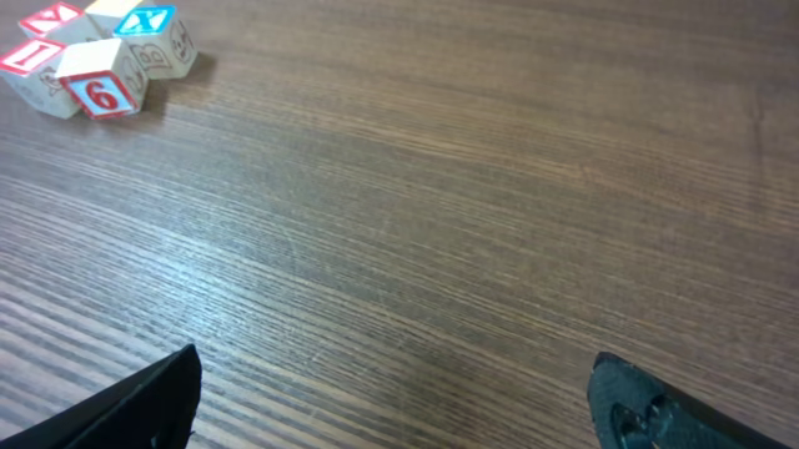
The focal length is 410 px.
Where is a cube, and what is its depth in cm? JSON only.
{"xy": [101, 75], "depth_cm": 21.2}
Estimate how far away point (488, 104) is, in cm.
21.8
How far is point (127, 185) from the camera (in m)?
0.202
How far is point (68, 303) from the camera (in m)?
0.167
